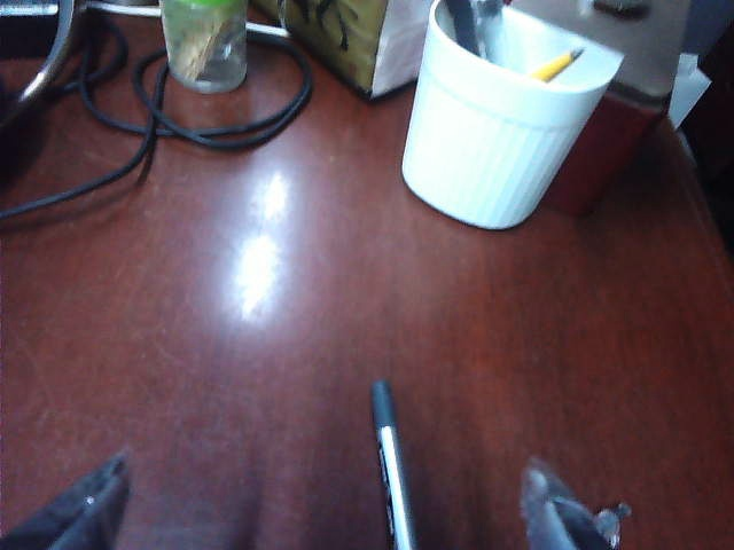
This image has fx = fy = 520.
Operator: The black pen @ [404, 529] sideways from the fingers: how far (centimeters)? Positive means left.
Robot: -1.9
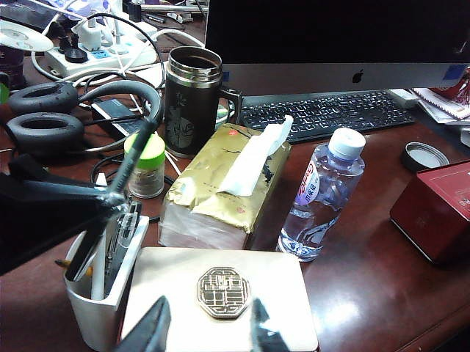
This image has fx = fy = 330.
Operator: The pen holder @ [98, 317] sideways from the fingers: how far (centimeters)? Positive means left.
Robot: 10.5
